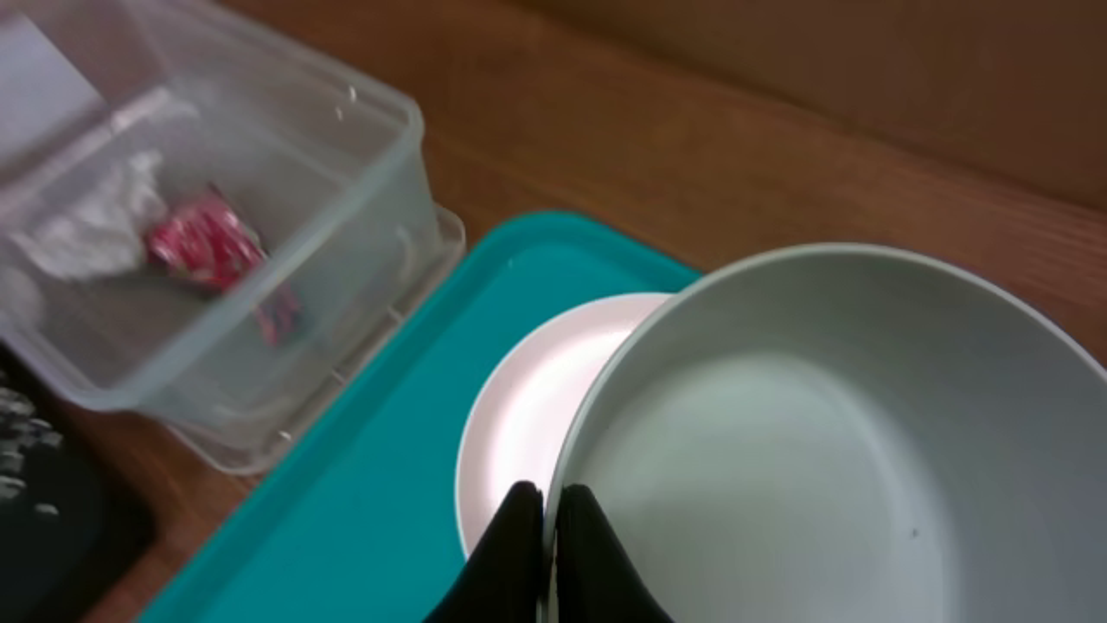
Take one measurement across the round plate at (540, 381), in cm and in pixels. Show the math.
True size ≈ 13.3 cm
Edge pixels: (458, 529), (601, 300)
Size in pixels = √((601 − 458)² + (529 − 300)²) = 270 px
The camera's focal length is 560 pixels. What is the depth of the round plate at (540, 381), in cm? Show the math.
Depth = focal length × true size / size in pixels = 560 × 13.3 / 270 = 27.6 cm
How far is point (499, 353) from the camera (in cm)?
31.2
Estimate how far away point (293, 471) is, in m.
0.275
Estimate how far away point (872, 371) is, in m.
0.142
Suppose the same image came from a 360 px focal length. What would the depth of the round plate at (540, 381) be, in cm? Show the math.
Depth = focal length × true size / size in pixels = 360 × 13.3 / 270 = 17.7 cm
